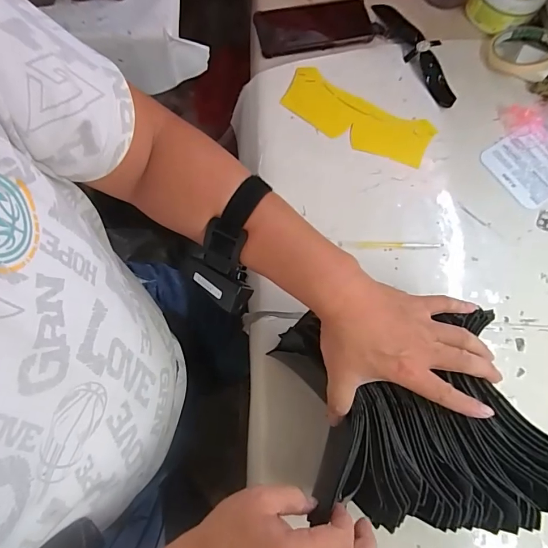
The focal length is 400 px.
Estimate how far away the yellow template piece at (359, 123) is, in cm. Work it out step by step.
Edges: (287, 87), (426, 151)
Physical size ≈ 21.8 cm
Size in the image = √((426 − 287)² + (151 − 87)²) = 153 px
Distance from the camera = focal length × physical size ÷ size in the image = 400 × 21.8 ÷ 153 = 57.0 cm
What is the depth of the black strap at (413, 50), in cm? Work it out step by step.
Edges: (372, 5), (452, 106)
Physical size ≈ 19.2 cm
Size in the image = √((452 − 372)² + (106 − 5)²) = 129 px
Distance from the camera = focal length × physical size ÷ size in the image = 400 × 19.2 ÷ 129 = 59.5 cm
